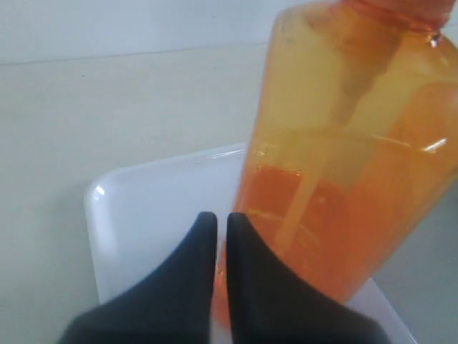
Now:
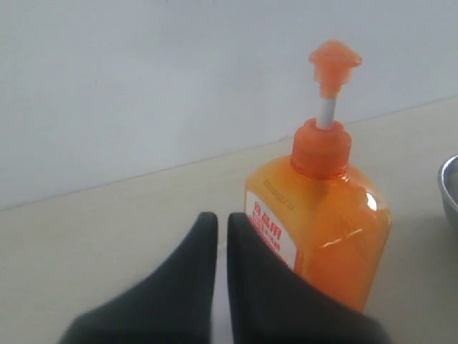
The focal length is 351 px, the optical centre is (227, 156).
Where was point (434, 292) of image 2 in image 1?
[453, 232]
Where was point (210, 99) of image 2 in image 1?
out of view
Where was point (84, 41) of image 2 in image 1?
out of view
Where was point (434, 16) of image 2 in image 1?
out of view
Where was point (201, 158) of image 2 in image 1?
[184, 43]
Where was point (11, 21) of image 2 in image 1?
out of view
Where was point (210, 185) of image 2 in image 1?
[192, 78]
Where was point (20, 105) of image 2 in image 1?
out of view
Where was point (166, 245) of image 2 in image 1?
[129, 142]
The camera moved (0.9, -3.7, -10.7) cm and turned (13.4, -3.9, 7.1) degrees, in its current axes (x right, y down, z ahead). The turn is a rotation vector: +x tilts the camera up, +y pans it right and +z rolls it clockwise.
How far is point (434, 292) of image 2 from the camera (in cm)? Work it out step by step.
Same point in image 1: (453, 232)
Lens distortion: small
With the camera's turn undone = (453, 232) rotated by (-13.4, 3.9, -7.1) degrees = (522, 295)
Shift in x = 522 - 434 = 88 px
Pixels from centre = 522 - 227 = 295 px
Depth = (focal length * move right - pixels from centre * move ahead) / shift = (351 * 0.9 - 295 * (-10.7)) / 88 = (315.9 - (-3156.5)) / 88 = 3472.4 / 88 = 39.5 cm
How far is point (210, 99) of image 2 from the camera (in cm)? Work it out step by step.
Same point in image 1: out of view, so can't triangulate
Depth by eye: about 58.3 cm
